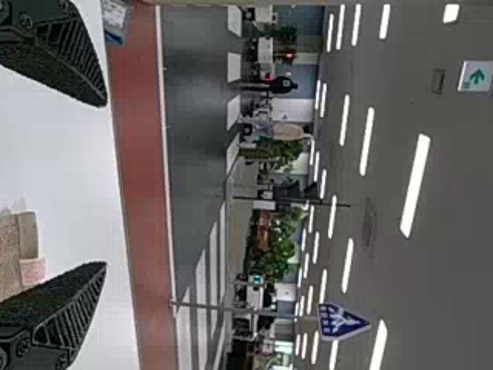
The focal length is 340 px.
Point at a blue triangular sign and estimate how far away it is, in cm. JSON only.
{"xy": [342, 324], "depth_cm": 314.1}
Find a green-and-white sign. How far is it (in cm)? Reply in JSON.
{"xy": [476, 74], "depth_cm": 253.5}
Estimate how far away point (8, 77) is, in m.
0.28
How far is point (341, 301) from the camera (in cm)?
748.3
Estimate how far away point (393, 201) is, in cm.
471.1
